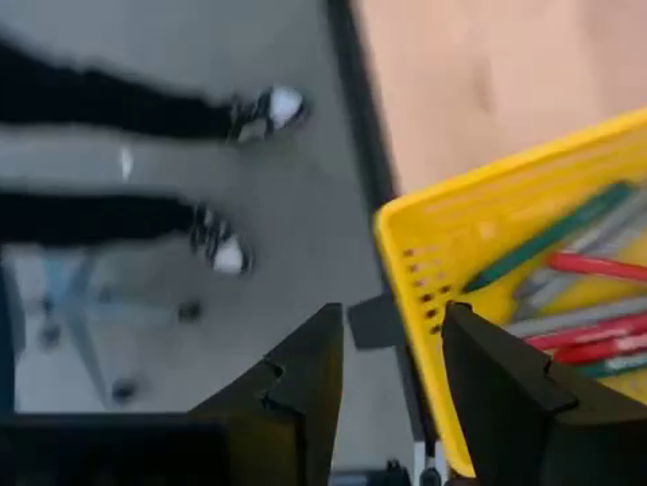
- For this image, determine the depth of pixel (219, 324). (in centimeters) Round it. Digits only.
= 127
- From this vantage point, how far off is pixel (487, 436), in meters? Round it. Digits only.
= 0.08
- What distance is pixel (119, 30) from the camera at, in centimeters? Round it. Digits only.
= 144
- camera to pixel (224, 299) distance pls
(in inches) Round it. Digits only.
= 50
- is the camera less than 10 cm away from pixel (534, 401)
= Yes
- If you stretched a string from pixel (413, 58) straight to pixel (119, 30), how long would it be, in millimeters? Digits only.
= 1518
